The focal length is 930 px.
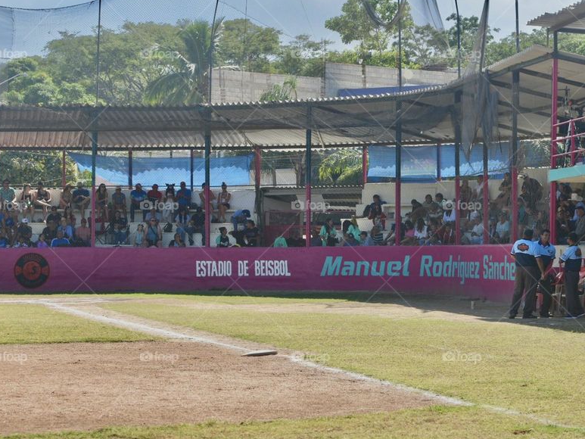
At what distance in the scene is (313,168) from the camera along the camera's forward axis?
5625 centimetres

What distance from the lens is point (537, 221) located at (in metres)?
26.1

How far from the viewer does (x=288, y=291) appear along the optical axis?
31307 mm

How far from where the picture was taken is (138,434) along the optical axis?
7.65m

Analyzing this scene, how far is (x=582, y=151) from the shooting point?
21.1m

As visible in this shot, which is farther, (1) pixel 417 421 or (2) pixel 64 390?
(2) pixel 64 390

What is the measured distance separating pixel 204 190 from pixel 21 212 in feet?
24.5

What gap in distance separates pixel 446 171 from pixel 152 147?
39.7 ft

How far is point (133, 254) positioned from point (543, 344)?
20083mm

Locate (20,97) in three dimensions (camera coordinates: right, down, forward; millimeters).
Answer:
(-10242, -4595, 35174)

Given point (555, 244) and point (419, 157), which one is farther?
point (419, 157)

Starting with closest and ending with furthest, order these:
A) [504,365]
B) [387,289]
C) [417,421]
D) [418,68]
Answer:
1. [417,421]
2. [504,365]
3. [387,289]
4. [418,68]

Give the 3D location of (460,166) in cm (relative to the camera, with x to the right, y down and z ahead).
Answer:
(631, -200, 3504)

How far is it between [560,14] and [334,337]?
423 inches

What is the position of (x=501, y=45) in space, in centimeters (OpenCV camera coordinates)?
(1561, -1303, 6979)

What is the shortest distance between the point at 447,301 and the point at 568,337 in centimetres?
1111

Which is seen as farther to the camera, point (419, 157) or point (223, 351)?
point (419, 157)

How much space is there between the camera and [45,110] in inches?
1279

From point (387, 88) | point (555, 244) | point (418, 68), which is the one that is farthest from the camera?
point (418, 68)

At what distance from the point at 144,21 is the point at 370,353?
2100 cm

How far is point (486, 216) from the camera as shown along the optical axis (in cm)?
2815

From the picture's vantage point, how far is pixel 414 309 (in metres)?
23.4

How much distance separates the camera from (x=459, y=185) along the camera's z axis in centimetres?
3214
